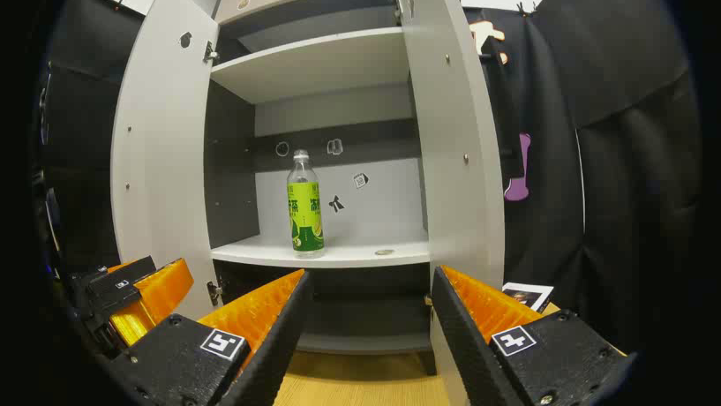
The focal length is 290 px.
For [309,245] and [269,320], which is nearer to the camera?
[269,320]

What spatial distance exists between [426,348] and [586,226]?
0.958 meters

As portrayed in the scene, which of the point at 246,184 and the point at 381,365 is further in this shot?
the point at 246,184

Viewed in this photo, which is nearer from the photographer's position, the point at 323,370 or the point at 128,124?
the point at 128,124

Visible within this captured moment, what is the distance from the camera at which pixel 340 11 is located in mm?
577

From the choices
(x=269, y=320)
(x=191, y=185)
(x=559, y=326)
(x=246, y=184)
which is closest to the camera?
(x=559, y=326)

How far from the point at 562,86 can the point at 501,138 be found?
447 millimetres

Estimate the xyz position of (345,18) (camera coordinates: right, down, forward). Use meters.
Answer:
(-0.037, -0.540, 0.613)

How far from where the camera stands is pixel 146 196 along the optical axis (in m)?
0.423

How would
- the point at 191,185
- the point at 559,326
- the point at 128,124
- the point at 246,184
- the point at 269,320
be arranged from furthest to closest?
the point at 246,184 > the point at 191,185 > the point at 128,124 > the point at 269,320 > the point at 559,326

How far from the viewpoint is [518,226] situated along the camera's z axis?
1.045 m

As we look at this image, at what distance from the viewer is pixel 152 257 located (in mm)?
422

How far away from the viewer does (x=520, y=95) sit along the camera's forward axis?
101.6cm

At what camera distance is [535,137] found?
101.3 cm

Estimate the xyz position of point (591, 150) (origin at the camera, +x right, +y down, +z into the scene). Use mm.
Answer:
(945, -223, 888)

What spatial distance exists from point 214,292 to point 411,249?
0.465m

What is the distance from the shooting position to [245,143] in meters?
0.827

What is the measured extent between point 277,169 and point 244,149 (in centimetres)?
13.1

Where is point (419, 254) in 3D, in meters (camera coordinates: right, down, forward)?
(0.108, 0.106, 0.514)

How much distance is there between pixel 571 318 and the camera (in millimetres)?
75

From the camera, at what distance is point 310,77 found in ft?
2.266

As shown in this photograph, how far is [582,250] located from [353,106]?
3.783 feet

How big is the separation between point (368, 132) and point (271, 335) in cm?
80.7
